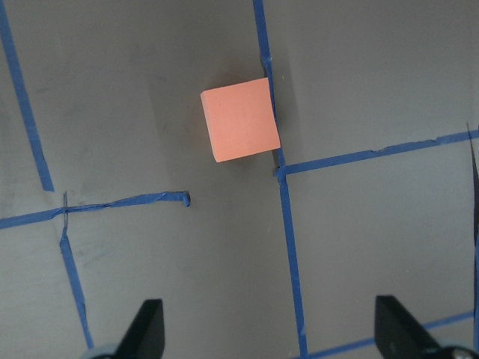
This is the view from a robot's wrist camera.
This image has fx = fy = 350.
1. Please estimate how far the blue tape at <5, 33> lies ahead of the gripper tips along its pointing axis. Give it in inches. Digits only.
6.7
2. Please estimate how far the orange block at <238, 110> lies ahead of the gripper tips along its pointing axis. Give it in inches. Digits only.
5.9
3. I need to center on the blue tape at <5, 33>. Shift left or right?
left
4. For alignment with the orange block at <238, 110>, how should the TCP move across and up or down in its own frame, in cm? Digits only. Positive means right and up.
-1.6, 10.3
